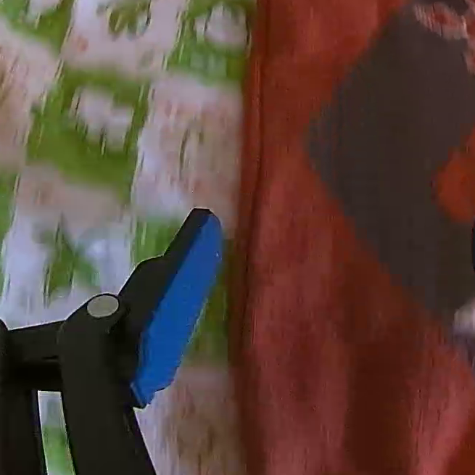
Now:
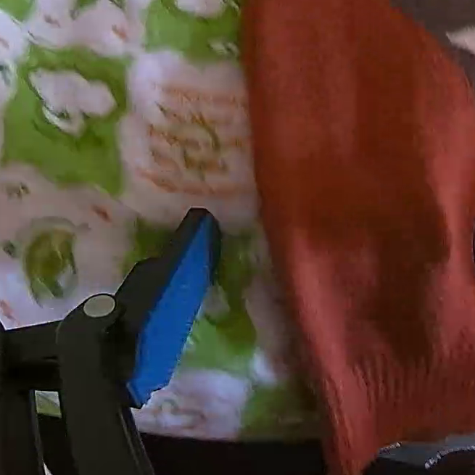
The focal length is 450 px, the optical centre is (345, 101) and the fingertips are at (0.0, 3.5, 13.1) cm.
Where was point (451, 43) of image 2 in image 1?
[457, 328]
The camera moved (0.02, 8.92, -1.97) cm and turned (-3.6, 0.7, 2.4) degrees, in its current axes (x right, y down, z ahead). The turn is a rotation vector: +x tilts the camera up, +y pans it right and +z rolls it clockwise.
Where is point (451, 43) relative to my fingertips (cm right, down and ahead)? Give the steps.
Same point in image 1: (457, 328)
Lens distortion: too large to triangulate
Depth by eye ≈ 17.0 cm
Right of the camera = (x - centre x) · depth / focal length = (451 - 345) · 17.0 / 450 = 4.0 cm
Down from the camera = (y - centre y) · depth / focal length = (43 - 101) · 17.0 / 450 = -2.2 cm
From the fingertips = (right, down, depth) - fingertips = (4.0, -2.2, 17.0) - (0.0, 3.5, 13.1) = (4.0, -5.7, 3.9) cm
Between the fingers? no
